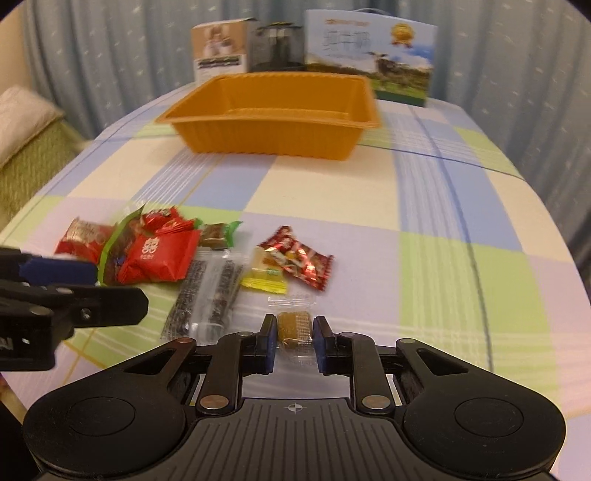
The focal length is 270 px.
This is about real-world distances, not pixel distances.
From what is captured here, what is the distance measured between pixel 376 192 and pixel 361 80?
0.232 m

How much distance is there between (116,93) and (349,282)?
1.233 meters

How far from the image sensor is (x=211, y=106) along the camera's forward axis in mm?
395

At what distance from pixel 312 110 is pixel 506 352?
0.436 metres

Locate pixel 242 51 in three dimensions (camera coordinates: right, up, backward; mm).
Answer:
(-121, 465, -493)

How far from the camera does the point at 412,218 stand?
9.88 inches

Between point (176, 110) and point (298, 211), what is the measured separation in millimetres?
234

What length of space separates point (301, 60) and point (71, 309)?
2.061 feet

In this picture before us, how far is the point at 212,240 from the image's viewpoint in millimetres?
213

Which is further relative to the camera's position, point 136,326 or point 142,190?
point 142,190

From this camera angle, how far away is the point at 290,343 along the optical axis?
0.417 feet

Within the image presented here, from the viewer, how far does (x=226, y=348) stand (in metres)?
0.084

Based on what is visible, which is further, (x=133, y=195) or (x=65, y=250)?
(x=133, y=195)

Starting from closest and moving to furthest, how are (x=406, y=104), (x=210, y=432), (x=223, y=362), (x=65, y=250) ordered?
(x=210, y=432), (x=223, y=362), (x=65, y=250), (x=406, y=104)

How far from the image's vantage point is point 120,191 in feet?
0.959

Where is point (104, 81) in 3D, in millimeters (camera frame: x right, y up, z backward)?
(-804, 732, -770)

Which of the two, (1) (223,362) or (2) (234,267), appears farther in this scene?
(2) (234,267)

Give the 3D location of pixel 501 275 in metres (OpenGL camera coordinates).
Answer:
(0.187, -0.018, -0.199)

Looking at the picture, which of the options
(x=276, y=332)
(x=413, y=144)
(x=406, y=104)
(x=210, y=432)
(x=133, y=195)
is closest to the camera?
(x=210, y=432)

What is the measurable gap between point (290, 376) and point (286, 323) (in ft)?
0.140

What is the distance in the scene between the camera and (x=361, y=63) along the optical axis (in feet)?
1.548

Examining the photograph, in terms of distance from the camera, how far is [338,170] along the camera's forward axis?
1.006 feet

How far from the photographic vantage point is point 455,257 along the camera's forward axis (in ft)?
0.708
